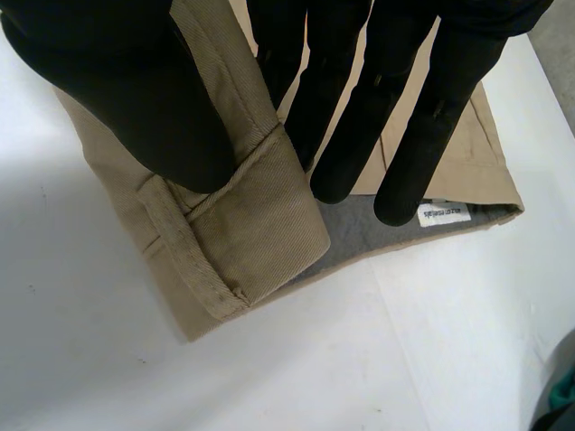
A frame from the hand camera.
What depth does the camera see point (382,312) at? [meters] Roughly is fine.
approx. 0.22 m

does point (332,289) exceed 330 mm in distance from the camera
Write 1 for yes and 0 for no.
0

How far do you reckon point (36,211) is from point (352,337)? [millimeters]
approx. 162 mm

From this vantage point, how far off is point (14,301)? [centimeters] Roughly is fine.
approx. 12 cm

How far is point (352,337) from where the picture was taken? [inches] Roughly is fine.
approx. 8 in

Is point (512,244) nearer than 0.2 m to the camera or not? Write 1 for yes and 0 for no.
0

